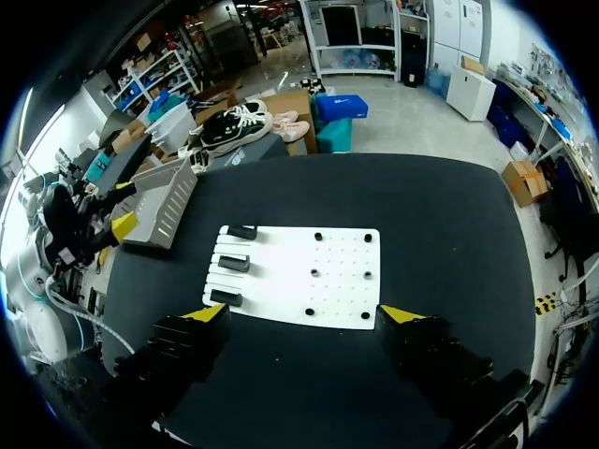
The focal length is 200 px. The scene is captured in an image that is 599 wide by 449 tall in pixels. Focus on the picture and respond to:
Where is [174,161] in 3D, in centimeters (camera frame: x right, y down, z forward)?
(-35.9, -20.5, 43.7)

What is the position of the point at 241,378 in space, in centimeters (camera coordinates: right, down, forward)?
(-10.3, 23.7, 25.1)

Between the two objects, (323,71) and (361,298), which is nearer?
(361,298)

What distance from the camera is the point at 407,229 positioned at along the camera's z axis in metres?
0.307

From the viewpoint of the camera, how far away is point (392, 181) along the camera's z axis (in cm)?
35.5

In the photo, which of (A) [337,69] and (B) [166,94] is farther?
(A) [337,69]

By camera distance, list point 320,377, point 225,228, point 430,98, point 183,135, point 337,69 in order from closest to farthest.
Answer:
point 320,377
point 225,228
point 183,135
point 430,98
point 337,69

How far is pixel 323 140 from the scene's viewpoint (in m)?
1.120

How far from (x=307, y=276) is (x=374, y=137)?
1.599 meters

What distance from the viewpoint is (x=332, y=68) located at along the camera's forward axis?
2131 mm

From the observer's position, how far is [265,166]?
0.442 meters

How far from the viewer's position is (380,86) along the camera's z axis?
194.8 centimetres

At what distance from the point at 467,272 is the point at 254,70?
4.817 meters

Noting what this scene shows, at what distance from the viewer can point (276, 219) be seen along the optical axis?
36.8 cm

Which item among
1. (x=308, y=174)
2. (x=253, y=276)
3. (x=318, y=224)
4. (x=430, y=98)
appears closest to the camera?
(x=253, y=276)

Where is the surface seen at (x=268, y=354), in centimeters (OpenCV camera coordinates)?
(-5.5, 18.8, 26.4)

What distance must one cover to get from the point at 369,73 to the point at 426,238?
10.812 feet

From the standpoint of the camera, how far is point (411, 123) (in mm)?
1518

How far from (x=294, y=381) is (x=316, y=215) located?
284mm

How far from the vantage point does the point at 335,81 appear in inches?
84.98

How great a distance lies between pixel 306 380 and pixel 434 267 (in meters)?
0.267

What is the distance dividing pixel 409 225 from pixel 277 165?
0.312 metres

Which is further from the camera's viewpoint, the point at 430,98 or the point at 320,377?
the point at 430,98
